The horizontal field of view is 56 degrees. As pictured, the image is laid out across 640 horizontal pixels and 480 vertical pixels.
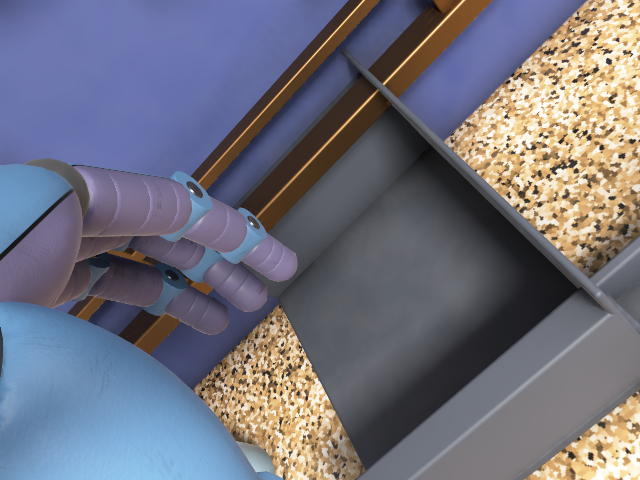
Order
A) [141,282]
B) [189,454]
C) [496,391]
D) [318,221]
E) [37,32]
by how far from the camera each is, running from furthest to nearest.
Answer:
[318,221], [37,32], [496,391], [141,282], [189,454]

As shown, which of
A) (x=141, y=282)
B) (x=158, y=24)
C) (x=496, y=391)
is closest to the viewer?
(x=141, y=282)

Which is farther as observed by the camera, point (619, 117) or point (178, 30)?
point (619, 117)

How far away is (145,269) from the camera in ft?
0.682

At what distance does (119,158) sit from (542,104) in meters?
0.390

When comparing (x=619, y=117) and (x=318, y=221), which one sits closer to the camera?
(x=619, y=117)

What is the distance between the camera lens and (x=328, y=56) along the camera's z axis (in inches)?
18.30

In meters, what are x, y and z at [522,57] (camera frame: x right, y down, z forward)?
(0.204, -0.184, 0.605)

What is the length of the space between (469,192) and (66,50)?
0.358 meters

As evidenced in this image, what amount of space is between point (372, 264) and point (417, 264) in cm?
5.2

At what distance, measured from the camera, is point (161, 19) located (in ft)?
1.437

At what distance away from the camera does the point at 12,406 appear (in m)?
0.076

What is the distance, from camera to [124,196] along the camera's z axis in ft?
0.476

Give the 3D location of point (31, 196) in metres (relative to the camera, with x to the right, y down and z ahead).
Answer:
(-0.052, -0.008, 0.107)

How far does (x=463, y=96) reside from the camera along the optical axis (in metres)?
0.606

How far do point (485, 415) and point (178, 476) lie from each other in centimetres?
29.4

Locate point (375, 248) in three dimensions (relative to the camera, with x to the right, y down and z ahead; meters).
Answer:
(0.056, 0.009, 0.604)

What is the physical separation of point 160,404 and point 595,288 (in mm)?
275

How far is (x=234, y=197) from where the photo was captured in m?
0.569

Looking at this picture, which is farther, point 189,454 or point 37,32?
point 37,32

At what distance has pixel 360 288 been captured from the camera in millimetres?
596

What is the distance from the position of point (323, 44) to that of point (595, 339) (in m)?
0.281

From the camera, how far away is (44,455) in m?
0.077
